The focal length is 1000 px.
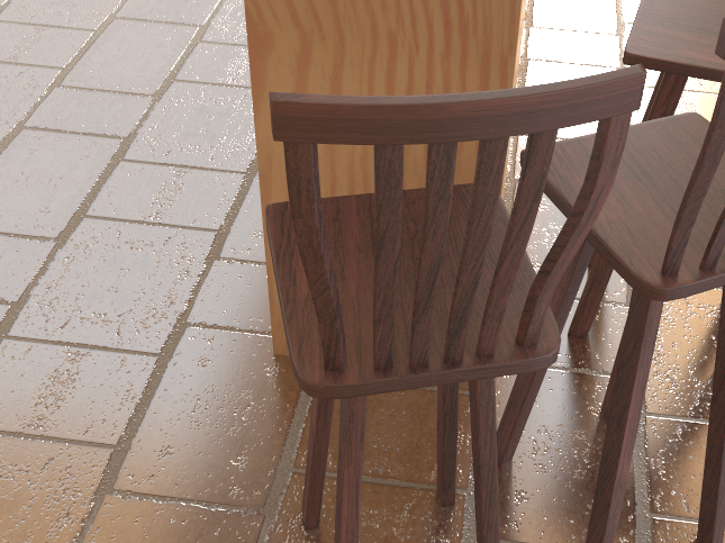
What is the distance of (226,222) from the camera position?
3.01m

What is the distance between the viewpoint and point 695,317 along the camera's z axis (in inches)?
106

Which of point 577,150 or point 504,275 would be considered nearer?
point 504,275

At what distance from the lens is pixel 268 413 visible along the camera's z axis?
2.44m

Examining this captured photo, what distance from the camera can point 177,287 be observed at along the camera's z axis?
2.79m

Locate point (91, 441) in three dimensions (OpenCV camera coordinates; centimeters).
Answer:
(-63, 39, 238)

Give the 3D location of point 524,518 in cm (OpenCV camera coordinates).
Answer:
(36, 55, 219)

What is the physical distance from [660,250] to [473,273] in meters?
0.48

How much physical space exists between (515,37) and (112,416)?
51.4 inches

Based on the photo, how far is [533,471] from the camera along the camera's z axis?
2291 millimetres

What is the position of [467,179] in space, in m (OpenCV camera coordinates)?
(0.22, -0.20, 2.13)

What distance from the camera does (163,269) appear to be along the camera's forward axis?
2845 mm

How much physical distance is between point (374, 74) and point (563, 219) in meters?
1.19

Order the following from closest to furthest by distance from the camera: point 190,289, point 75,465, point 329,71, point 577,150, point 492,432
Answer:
point 492,432
point 577,150
point 329,71
point 75,465
point 190,289

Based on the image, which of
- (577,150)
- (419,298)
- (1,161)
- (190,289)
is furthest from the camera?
(1,161)

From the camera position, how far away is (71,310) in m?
2.72

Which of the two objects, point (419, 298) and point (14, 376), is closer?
point (419, 298)

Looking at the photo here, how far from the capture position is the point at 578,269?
1.85 m

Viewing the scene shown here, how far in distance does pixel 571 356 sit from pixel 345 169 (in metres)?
0.83

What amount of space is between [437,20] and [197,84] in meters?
1.87

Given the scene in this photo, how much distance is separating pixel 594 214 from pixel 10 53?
3.12m

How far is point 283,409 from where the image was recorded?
96.3 inches

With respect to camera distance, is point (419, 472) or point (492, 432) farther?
point (419, 472)
